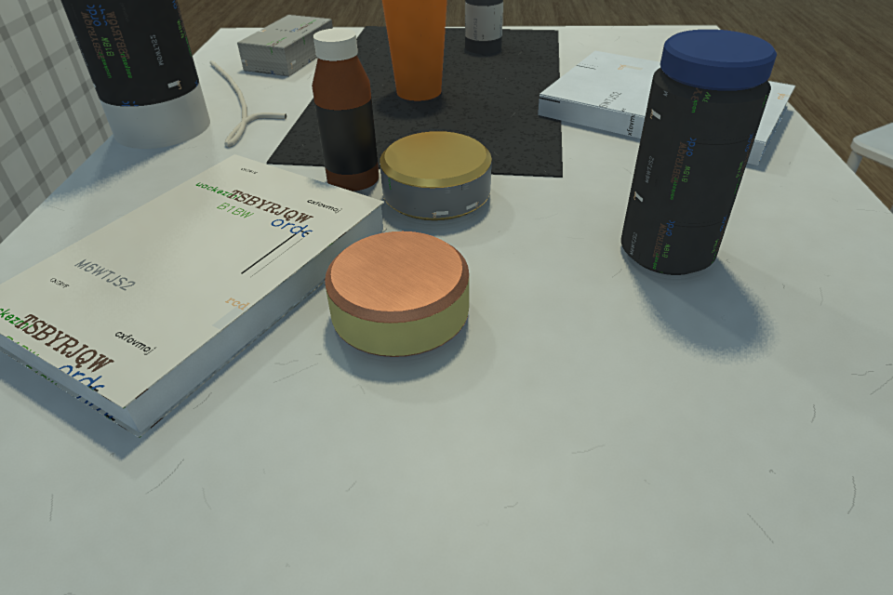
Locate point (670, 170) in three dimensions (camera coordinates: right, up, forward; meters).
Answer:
(0.131, 0.074, 0.363)

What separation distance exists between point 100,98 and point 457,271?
0.40 metres

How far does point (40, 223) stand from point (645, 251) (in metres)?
0.45

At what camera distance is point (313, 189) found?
1.504ft

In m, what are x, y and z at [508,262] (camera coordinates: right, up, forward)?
(0.042, 0.024, 0.425)

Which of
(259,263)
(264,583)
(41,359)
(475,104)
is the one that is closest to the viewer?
(264,583)

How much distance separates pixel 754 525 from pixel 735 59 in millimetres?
230

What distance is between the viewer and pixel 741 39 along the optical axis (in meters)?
0.35

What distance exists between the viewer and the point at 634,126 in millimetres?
557

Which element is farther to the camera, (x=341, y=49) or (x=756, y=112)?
(x=341, y=49)

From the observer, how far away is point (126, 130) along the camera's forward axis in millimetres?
558

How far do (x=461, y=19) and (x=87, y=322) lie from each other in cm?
395.5

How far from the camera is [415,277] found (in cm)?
35.8

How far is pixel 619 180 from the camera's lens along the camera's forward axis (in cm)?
50.7

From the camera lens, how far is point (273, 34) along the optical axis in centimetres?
71.0

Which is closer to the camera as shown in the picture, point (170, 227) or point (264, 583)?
point (264, 583)

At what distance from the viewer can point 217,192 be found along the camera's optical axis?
45.7 centimetres
